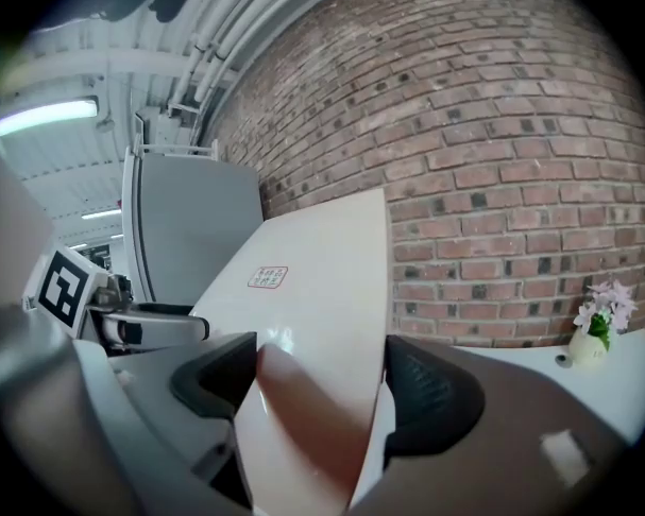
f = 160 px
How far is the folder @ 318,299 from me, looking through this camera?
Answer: 10.1 centimeters
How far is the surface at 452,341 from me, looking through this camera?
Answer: 36.9 centimeters
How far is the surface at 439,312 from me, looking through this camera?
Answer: 38.8 centimeters
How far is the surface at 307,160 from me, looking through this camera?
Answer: 56.7 centimeters
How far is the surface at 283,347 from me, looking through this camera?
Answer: 8.7 centimeters
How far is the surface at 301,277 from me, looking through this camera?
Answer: 11.6 centimeters
